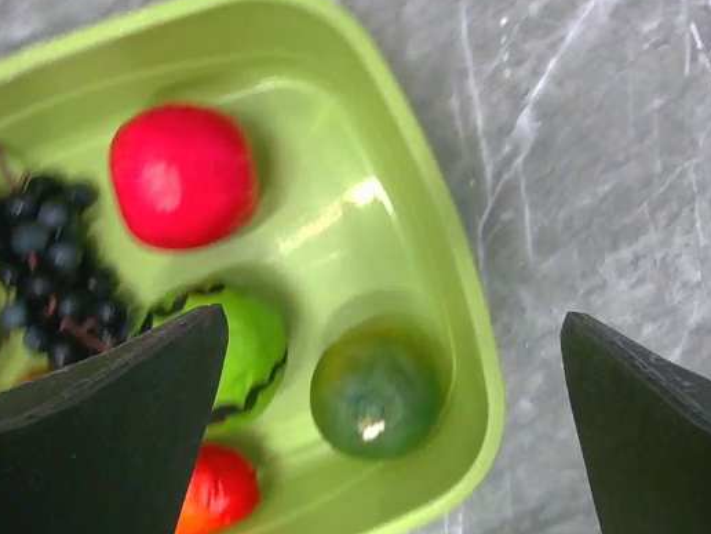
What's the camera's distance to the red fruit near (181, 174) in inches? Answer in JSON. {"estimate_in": 11.6}
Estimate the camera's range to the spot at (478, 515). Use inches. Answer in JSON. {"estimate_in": 14.9}
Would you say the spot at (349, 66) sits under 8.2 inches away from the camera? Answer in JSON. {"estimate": false}
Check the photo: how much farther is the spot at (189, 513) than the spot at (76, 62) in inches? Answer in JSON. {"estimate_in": 1.8}
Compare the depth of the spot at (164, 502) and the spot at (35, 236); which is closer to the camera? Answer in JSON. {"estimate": "spot at (164, 502)"}
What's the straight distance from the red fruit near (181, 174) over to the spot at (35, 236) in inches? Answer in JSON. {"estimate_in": 4.1}
